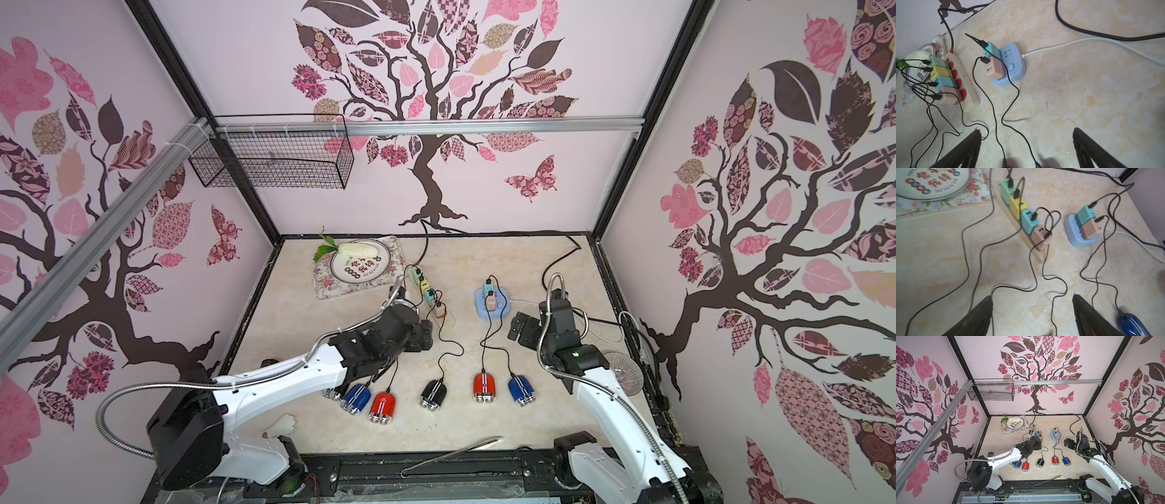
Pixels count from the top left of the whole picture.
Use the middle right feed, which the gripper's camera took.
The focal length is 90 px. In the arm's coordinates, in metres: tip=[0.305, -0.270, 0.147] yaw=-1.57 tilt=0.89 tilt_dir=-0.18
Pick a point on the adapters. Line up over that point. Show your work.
Adapters: at (1028, 224)
Spot straight below the gripper: (1017, 296)
Error right in the image ~ 0.006 m
Error up in the image ~ 0.130 m
Image right, in the arm's axes = (cos(yaw), sin(yaw)) = (cos(-1.57), sin(-1.57)) = (0.001, -1.000)
Image up, in the arm's axes = (-sin(yaw), cos(yaw)) = (1.000, 0.001)
Move = error right * image right + error up * image up = 0.006 * (0.001, -1.000) + 0.130 * (1.000, 0.001) = (0.130, -0.006) m
Goal = tip + move = (0.305, -0.270) + (0.130, -0.006) = (0.435, -0.276) m
Length of the move = sqrt(0.130**2 + (-0.006)**2) = 0.130 m
Lined up before the move (within 0.02 m)? 0.130 >= 0.02, so no
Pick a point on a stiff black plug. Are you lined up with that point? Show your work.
Stiff black plug: at (1034, 216)
Spot straight below the gripper: (1017, 296)
Error right in the image ~ 0.016 m
Error up in the image ~ 0.137 m
Image right, in the arm's axes = (cos(yaw), sin(yaw)) = (cos(-1.57), sin(-1.57)) = (0.001, -1.000)
Image up, in the arm's axes = (-sin(yaw), cos(yaw)) = (1.000, 0.001)
Move = error right * image right + error up * image up = 0.016 * (0.001, -1.000) + 0.137 * (1.000, 0.001) = (0.137, -0.016) m
Goal = tip + move = (0.305, -0.270) + (0.137, -0.016) = (0.442, -0.286) m
Length of the move = sqrt(0.137**2 + (-0.016)**2) = 0.138 m
Lined up (within 0.02 m)? 0.138 >= 0.02, so no
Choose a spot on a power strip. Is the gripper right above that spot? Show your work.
Power strip: at (1037, 256)
Spot straight below the gripper: (1017, 296)
Error right in the image ~ 0.042 m
Error up in the image ~ 0.085 m
Image right, in the arm's axes = (cos(yaw), sin(yaw)) = (cos(-1.57), sin(-1.57)) = (0.001, -1.000)
Image up, in the arm's axes = (-sin(yaw), cos(yaw)) = (1.000, 0.001)
Move = error right * image right + error up * image up = 0.042 * (0.001, -1.000) + 0.085 * (1.000, 0.001) = (0.085, -0.042) m
Goal = tip + move = (0.305, -0.270) + (0.085, -0.042) = (0.390, -0.312) m
Length of the move = sqrt(0.085**2 + (-0.042)**2) = 0.095 m
Lined up (within 0.02 m)? 0.095 >= 0.02, so no
